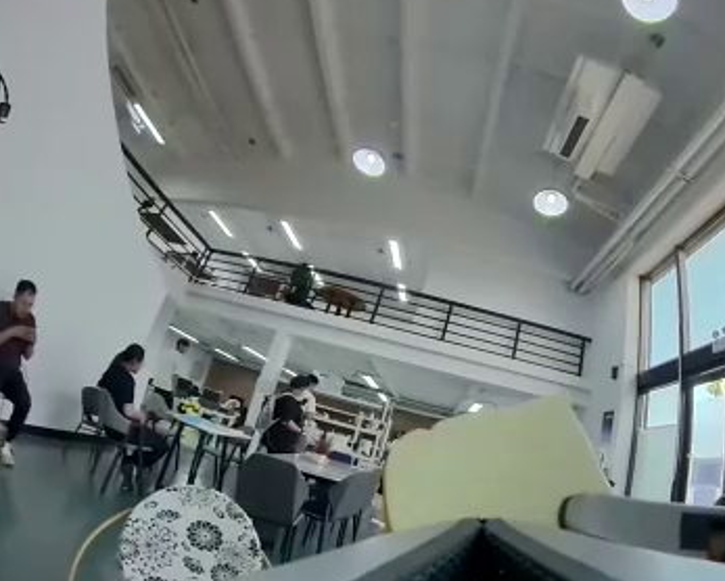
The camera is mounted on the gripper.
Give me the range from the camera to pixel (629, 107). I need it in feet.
8.8 ft, roughly.

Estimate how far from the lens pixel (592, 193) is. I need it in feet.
13.0 ft, roughly.

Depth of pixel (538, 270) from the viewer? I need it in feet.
About 16.5 ft.

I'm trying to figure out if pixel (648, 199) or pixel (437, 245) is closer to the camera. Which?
Looks like pixel (648, 199).

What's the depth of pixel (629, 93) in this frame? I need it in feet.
Around 8.3 ft.

